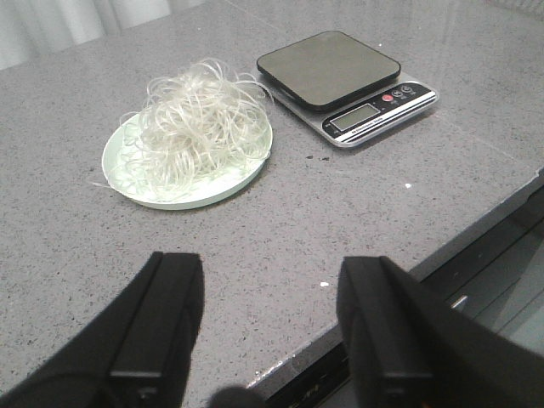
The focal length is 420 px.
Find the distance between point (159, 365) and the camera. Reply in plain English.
It's about 2.9 inches away.
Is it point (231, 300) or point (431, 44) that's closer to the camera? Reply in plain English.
Point (231, 300) is the nearer one.
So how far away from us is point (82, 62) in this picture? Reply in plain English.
25.8 inches or so.
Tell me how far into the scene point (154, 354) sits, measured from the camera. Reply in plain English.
Point (154, 354) sits about 3.0 inches away.
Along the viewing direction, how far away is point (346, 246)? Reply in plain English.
Depth: 14.2 inches.
